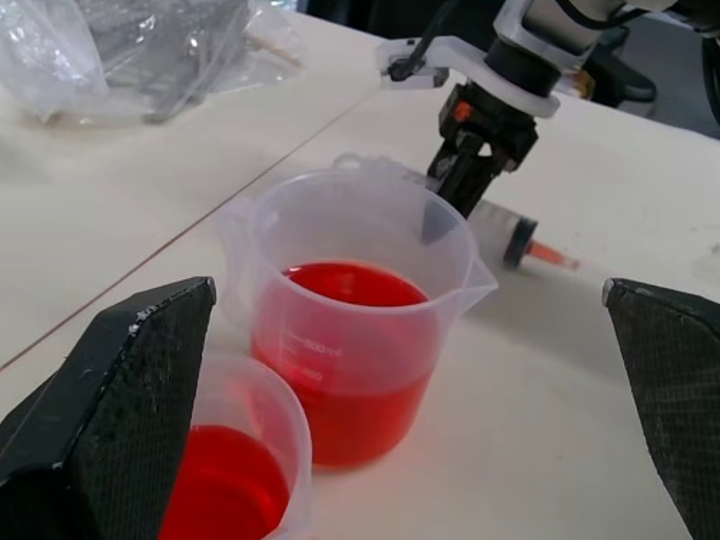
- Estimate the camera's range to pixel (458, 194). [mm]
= 348
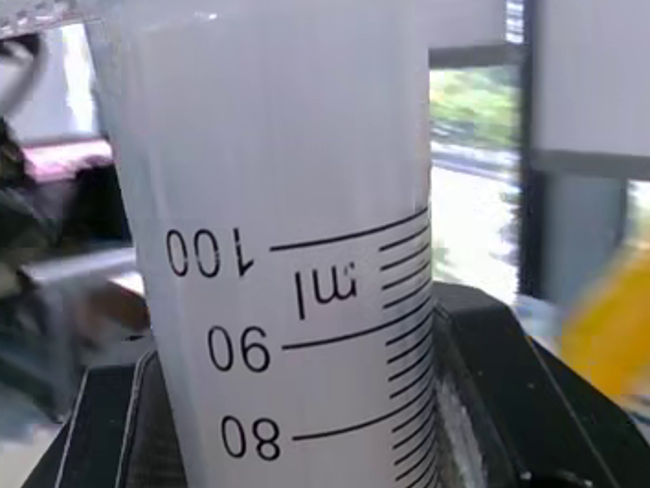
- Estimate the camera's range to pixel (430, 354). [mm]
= 79
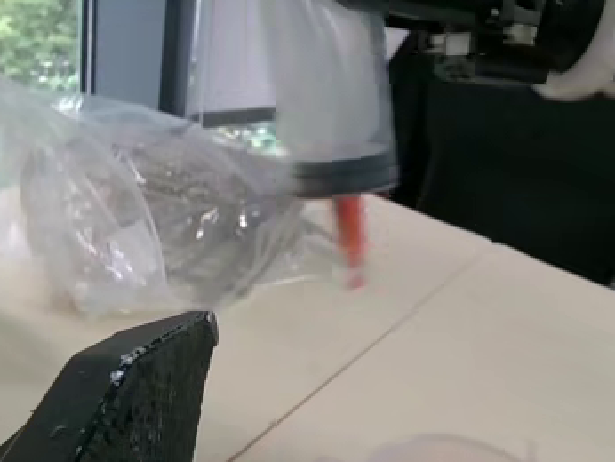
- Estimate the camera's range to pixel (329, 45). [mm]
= 226
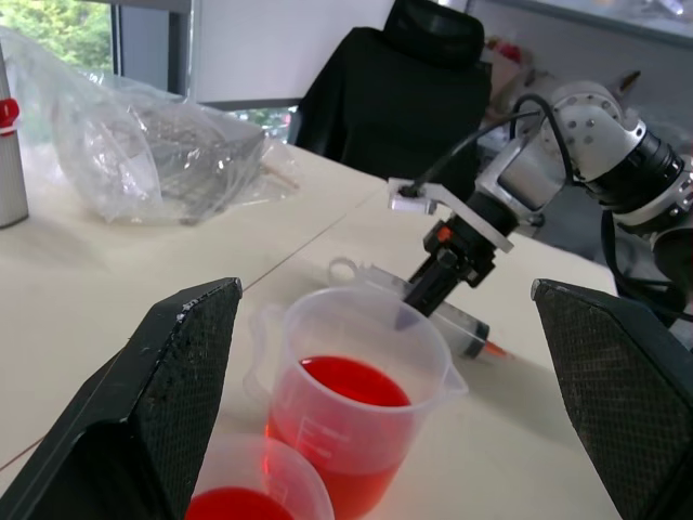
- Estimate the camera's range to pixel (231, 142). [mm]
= 493
